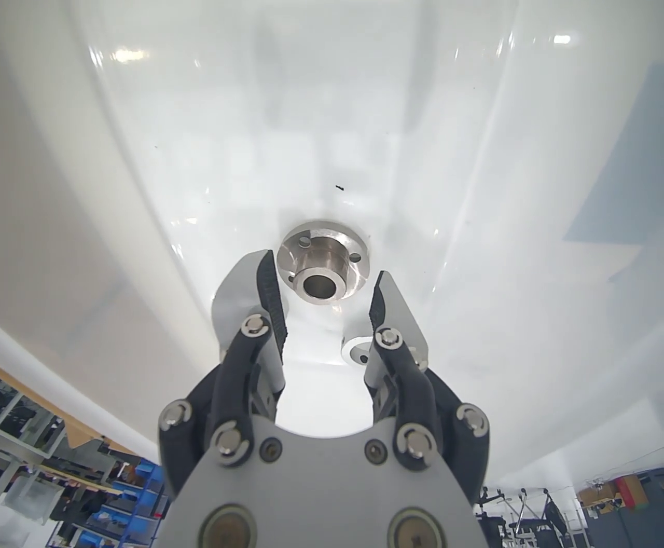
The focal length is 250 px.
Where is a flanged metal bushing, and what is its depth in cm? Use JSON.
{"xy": [322, 266], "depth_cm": 12.9}
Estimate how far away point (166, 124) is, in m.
0.12
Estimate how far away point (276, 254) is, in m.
0.16
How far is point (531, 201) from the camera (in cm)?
11.8
